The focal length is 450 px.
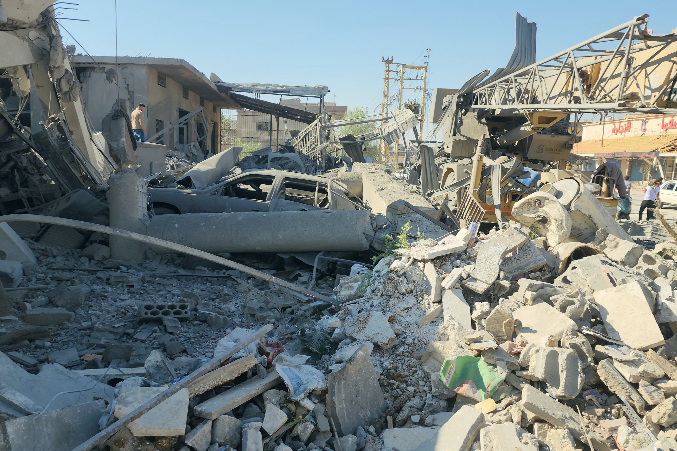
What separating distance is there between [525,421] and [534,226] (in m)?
3.27

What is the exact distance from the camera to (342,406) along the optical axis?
3.19 meters

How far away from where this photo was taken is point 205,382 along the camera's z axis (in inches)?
116

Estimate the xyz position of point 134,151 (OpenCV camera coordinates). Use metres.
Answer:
(-3.30, -1.20, 7.24)

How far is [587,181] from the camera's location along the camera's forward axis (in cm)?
1009

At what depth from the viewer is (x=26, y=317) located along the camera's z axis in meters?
4.29

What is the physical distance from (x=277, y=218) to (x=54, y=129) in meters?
4.60

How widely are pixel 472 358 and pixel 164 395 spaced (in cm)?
228

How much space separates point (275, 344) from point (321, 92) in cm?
1668

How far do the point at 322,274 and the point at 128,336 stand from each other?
2.79 metres

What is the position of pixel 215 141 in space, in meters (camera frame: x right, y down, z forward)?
(-6.77, -4.65, 24.64)

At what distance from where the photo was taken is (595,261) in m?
4.79

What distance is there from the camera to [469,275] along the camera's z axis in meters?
4.50

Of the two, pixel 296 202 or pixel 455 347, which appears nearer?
pixel 455 347

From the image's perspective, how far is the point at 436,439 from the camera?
2.96 m

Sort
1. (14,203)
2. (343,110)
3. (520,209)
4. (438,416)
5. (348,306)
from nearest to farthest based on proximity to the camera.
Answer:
(438,416) < (348,306) < (520,209) < (14,203) < (343,110)

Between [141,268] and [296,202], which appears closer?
[141,268]

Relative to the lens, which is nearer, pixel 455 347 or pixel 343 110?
pixel 455 347

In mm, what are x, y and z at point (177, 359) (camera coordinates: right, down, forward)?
(-1360, 1132, 3775)

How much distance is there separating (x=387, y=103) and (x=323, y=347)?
37996 millimetres

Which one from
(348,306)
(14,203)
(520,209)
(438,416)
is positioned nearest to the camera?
(438,416)

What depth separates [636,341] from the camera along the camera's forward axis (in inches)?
145

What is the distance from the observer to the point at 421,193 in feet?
34.4
